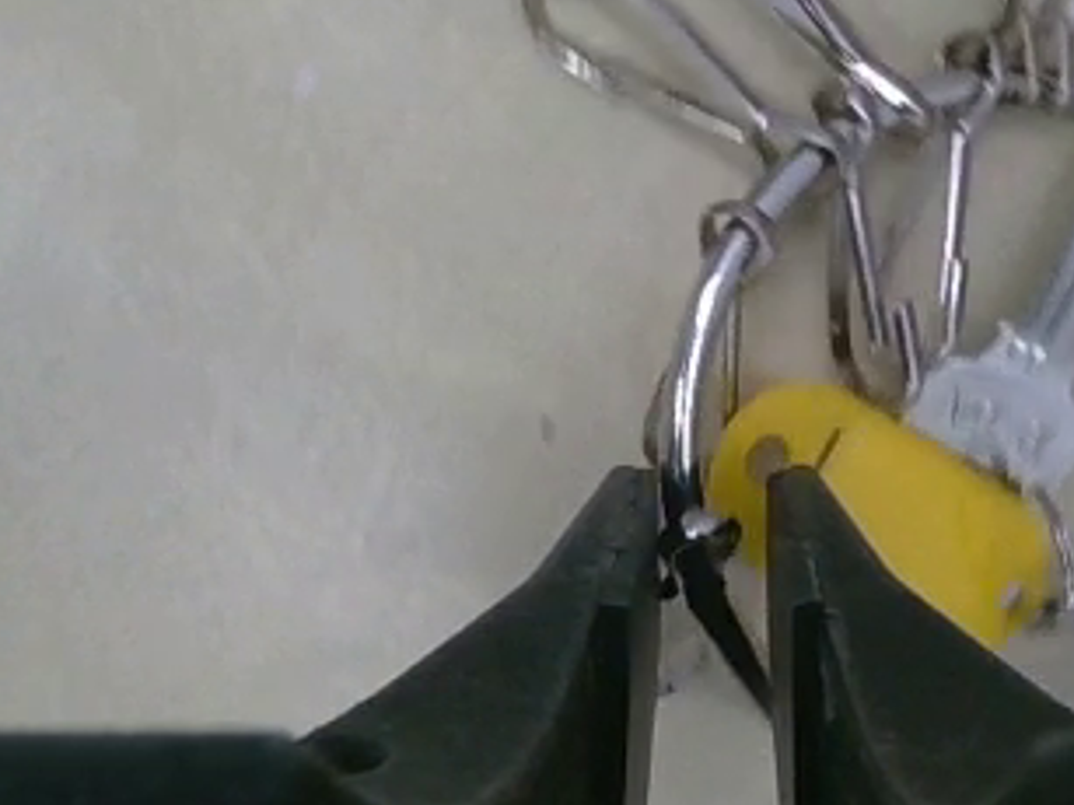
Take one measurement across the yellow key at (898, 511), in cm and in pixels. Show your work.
Actual span ≈ 4.0 cm
Edge pixels: (718, 448), (1055, 566)
Span in pixels = √((1055 - 718)² + (566 - 448)²) = 357 px
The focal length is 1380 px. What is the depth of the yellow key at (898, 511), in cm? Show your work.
Distance = focal length × actual span / span in pixels = 1380 × 4.0 / 357 = 15.5 cm
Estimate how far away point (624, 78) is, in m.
0.153
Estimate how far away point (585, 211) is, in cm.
15.7
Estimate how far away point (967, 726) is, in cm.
8.0
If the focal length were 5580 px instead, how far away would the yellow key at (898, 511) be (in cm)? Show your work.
Distance = focal length × actual span / span in pixels = 5580 × 4.0 / 357 = 62.5 cm
